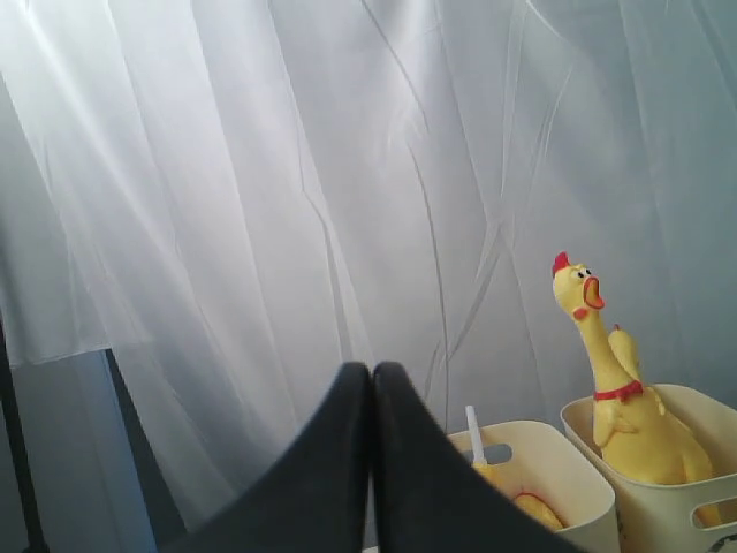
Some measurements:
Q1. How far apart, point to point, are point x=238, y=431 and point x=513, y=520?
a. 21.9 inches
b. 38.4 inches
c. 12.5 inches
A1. b

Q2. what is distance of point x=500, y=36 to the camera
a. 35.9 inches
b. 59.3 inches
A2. a

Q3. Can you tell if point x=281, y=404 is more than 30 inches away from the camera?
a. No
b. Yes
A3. b

